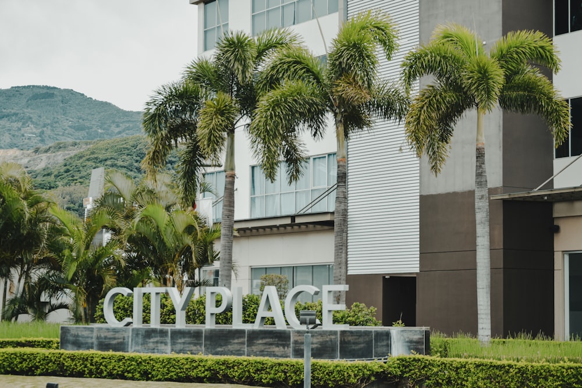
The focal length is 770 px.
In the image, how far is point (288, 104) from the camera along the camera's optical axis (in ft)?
72.2

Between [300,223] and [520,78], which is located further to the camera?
[300,223]

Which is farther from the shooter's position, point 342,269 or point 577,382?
point 342,269

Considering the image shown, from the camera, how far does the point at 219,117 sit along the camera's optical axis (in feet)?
75.4

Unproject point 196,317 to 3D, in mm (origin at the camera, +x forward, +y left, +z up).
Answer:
(23828, 2934, -3827)

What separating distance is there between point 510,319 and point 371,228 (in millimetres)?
6918

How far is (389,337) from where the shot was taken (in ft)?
58.8

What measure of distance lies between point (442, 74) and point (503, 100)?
2.04 m

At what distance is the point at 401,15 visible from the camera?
94.7 feet

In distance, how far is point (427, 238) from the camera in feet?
88.7

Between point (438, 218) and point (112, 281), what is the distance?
11.6 metres

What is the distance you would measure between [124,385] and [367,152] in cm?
1560

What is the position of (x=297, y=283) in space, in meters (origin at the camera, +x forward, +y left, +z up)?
(33.31, -0.26, -3.89)

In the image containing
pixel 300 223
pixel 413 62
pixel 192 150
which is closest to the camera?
pixel 413 62

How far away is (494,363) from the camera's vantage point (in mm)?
16062

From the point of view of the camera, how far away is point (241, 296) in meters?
19.2

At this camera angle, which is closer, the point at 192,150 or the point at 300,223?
the point at 192,150

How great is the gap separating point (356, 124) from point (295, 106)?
3.20m

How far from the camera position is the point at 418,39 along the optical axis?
2822 cm

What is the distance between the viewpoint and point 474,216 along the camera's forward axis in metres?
25.5

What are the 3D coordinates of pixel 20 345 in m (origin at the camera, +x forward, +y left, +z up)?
(23.39, 8.23, -4.63)

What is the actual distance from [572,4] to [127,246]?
697 inches

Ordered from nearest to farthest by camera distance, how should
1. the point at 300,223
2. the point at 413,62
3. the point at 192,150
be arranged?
the point at 413,62, the point at 192,150, the point at 300,223
